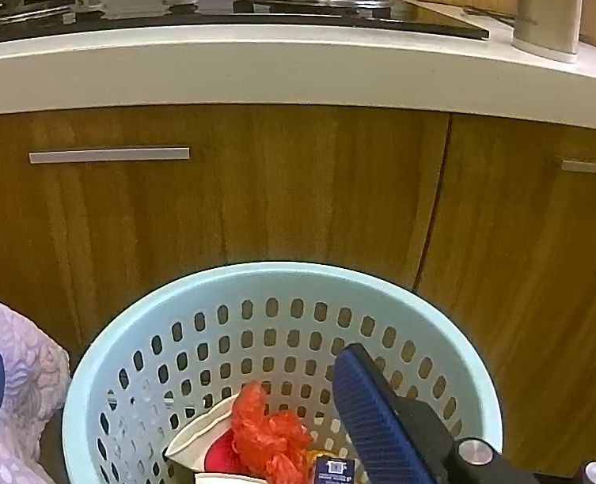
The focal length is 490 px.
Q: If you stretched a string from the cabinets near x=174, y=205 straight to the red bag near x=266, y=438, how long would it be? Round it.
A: 22cm
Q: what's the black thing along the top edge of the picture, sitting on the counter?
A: it looks like a stove top.
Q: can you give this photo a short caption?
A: light blue laundry basket by kitchen cabinets
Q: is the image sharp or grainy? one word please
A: grainy
